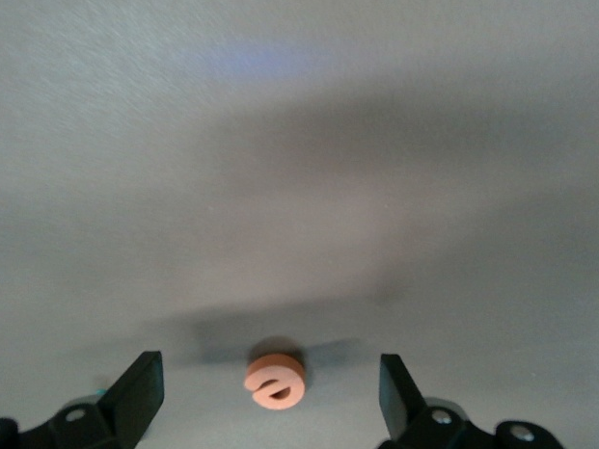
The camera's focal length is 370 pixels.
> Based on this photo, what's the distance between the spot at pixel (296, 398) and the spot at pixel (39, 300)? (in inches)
4.7 inches.
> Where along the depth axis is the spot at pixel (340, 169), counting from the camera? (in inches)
5.4 inches.
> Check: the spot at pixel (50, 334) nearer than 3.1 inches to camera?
No.
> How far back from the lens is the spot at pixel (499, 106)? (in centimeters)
13.0 centimeters.
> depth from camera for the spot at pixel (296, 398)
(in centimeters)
16.6 centimeters.
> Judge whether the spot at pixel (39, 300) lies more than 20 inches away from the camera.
No.
